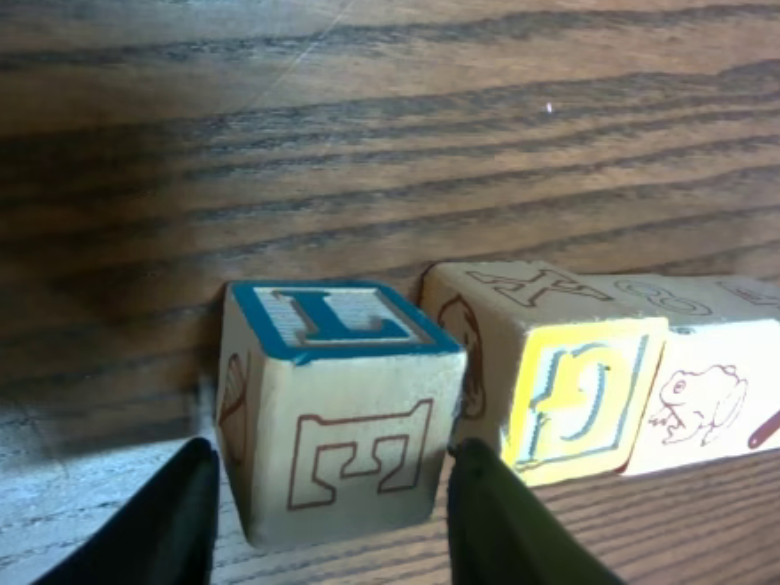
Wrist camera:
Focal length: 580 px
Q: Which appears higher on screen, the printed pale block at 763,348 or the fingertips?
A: In the frame, the printed pale block at 763,348 appears higher than the fingertips.
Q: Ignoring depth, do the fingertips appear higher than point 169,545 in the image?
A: Yep.
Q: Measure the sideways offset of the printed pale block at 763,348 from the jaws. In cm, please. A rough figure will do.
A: From here, 8 cm right.
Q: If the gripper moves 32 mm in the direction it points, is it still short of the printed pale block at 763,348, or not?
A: nope
